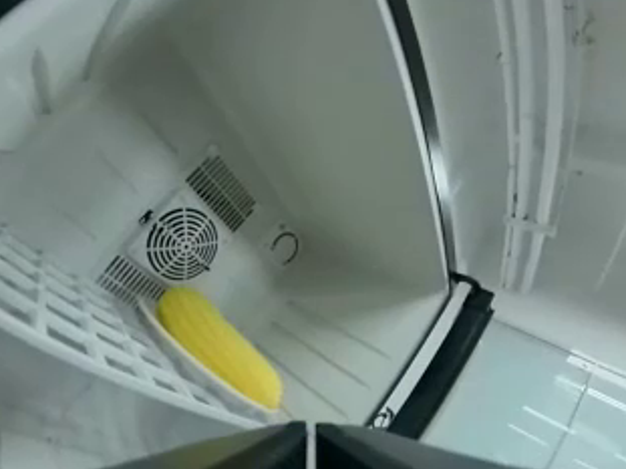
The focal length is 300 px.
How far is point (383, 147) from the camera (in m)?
0.22
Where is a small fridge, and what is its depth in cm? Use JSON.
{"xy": [176, 83], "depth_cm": 24.9}
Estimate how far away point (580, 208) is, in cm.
219.5
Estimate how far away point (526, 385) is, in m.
2.27
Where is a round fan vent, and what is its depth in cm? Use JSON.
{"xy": [180, 242], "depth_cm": 30.1}
